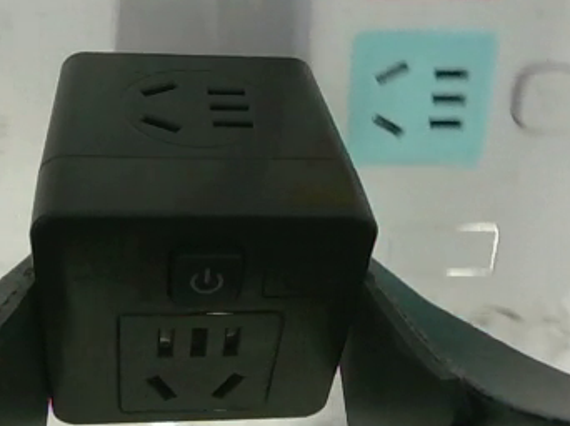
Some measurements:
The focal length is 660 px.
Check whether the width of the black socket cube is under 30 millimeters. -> no
